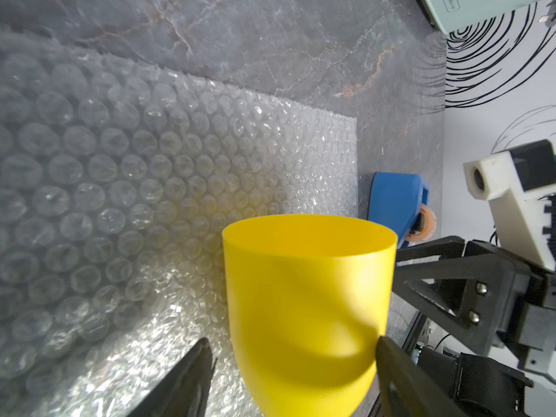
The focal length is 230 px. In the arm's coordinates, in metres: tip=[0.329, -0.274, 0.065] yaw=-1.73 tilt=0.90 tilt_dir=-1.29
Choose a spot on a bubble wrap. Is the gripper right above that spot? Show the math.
Bubble wrap: at (117, 155)
Spot straight below the gripper: (292, 342)
Error right in the image ≈ -0.042 m
Error up in the image ≈ 0.070 m
Image right, in the arm's axes = (cos(yaw), sin(yaw)) = (cos(-1.73), sin(-1.73)) = (-0.159, -0.987)
Image up, in the arm's axes = (-sin(yaw), cos(yaw)) = (0.987, -0.159)
Move = error right × image right + error up × image up = -0.042 × (-0.159, -0.987) + 0.070 × (0.987, -0.159) = (0.076, 0.030) m
Goal = tip + move = (0.329, -0.274) + (0.076, 0.030) = (0.405, -0.244) m
Distance to move = √(0.076² + 0.030²) = 0.082 m
Lined up (within 0.02 m)? 0.082 ≥ 0.02, so no
